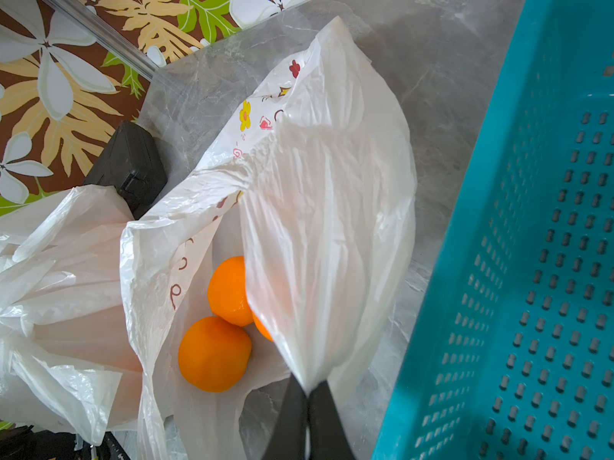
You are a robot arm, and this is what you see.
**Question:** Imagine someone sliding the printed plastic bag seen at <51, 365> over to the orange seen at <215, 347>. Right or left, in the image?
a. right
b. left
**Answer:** a.

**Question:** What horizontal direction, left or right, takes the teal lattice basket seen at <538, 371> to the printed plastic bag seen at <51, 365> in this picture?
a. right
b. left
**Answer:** b.

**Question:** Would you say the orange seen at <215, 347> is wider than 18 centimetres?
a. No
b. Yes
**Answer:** a.

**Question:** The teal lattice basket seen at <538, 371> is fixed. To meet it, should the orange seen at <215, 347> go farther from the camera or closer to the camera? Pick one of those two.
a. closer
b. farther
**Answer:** a.

